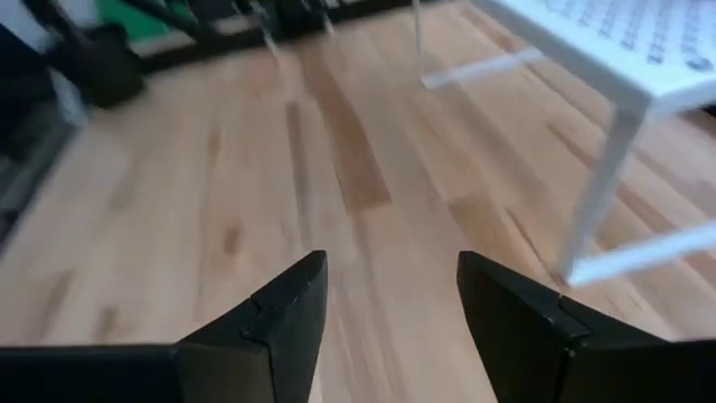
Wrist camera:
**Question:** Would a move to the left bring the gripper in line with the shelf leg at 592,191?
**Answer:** no

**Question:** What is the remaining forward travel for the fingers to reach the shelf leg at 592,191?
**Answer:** 9.2 centimeters

